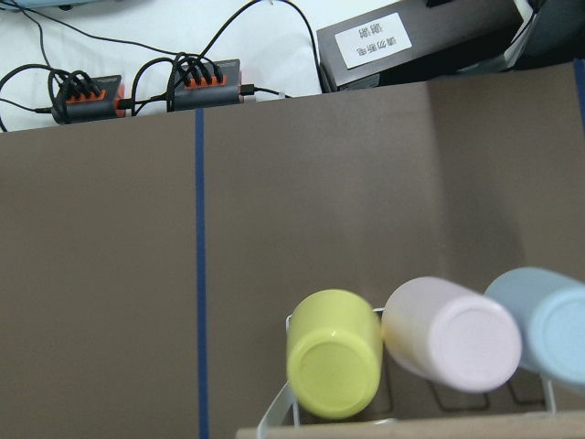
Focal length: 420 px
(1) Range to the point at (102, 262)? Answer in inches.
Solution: 18.1 inches, roughly.
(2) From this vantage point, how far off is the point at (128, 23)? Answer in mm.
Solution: I'd say 636 millimetres.
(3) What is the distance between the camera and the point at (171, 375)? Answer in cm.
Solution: Roughly 42.9 centimetres from the viewpoint.
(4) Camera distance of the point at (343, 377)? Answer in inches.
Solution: I'd estimate 10.1 inches.
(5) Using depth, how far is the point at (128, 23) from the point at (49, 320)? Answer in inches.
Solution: The distance is about 17.4 inches.
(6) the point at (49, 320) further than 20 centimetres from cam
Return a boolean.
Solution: True
